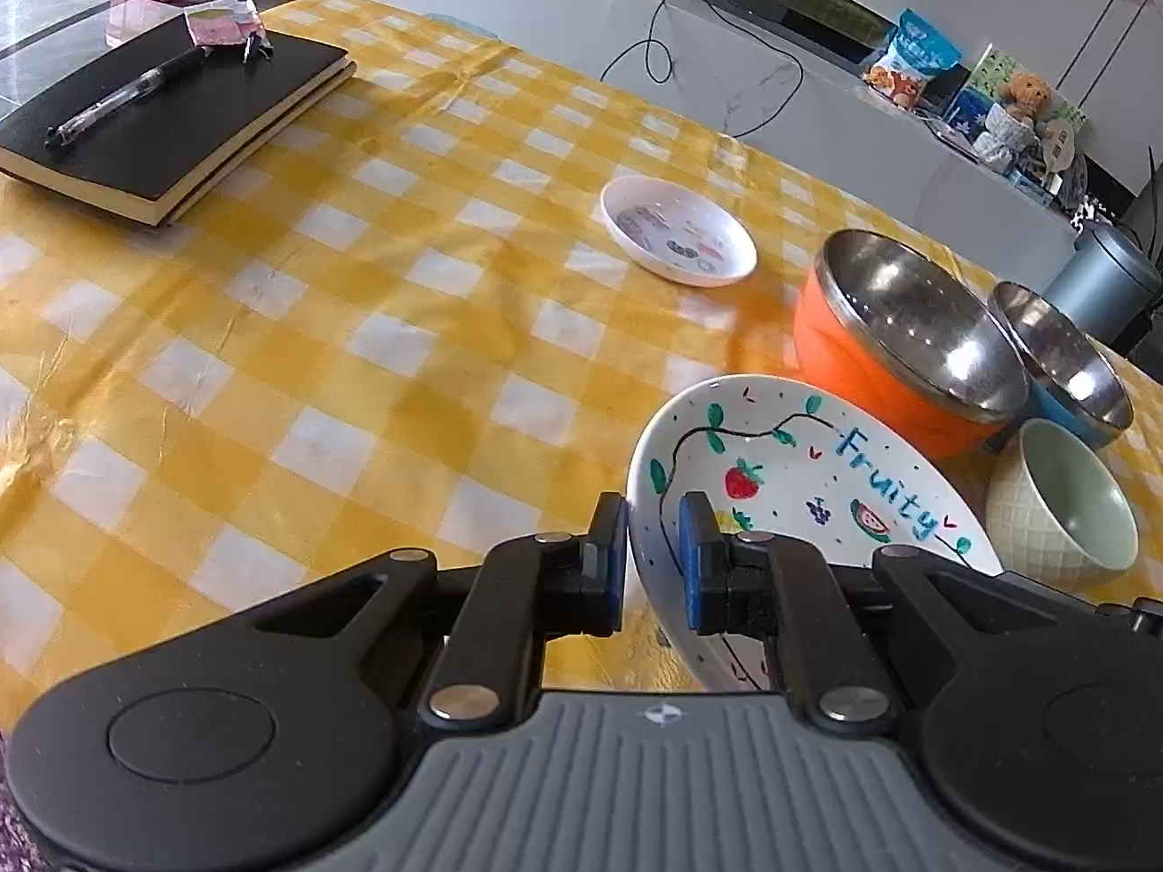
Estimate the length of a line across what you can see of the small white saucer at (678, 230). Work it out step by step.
True span ≈ 9.7 cm
Edge pixels: (598, 202), (756, 266)
Apparent span = √((756 − 598)² + (266 − 202)²) = 170 px
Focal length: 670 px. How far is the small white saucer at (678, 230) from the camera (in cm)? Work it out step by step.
Depth = focal length × true span / apparent span = 670 × 9.7 / 170 = 38.2 cm
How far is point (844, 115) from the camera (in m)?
1.461
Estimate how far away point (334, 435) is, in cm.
20.5
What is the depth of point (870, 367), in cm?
26.3
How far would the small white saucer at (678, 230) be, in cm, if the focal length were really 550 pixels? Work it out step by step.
Depth = focal length × true span / apparent span = 550 × 9.7 / 170 = 31.4 cm
